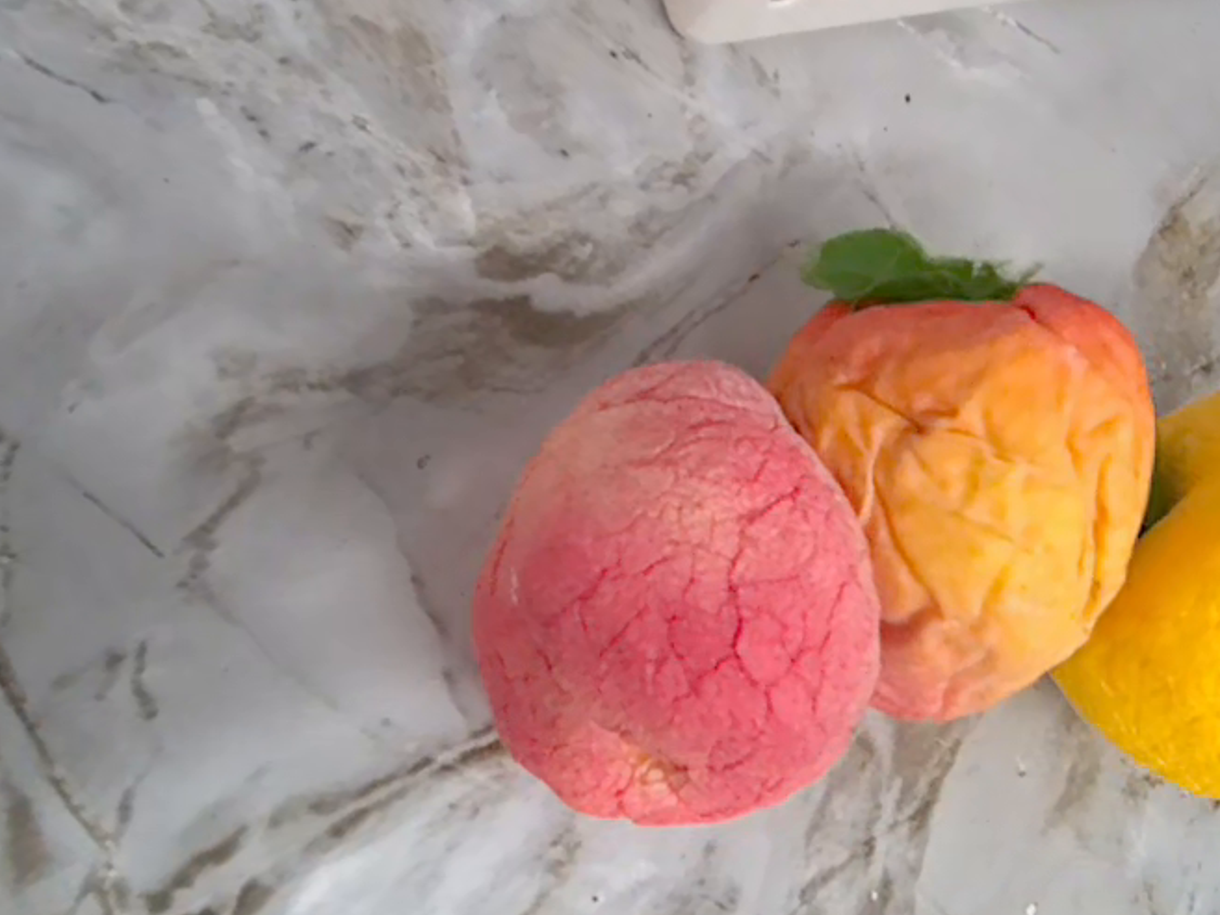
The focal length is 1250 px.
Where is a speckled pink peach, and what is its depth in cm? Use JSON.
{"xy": [674, 605], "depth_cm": 16.2}
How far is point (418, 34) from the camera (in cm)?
22.3
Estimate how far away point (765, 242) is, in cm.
24.7
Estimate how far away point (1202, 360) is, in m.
0.29
